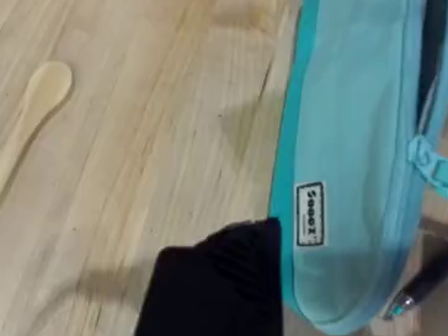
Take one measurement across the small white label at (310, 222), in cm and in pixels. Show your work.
True size ≈ 3.2 cm
Endpoints: (310, 184), (310, 245)
Size in pixels = 245 − 184 = 61 px
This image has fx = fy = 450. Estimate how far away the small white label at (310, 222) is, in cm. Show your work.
Distance from the camera = focal length × true size ÷ size in pixels = 450 × 3.2 ÷ 61 = 23.6 cm
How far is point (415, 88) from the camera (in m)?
0.190
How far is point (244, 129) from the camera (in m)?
0.285
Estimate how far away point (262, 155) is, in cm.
28.1
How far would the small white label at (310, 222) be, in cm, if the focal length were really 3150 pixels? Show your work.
Distance from the camera = focal length × true size ÷ size in pixels = 3150 × 3.2 ÷ 61 = 165.2 cm
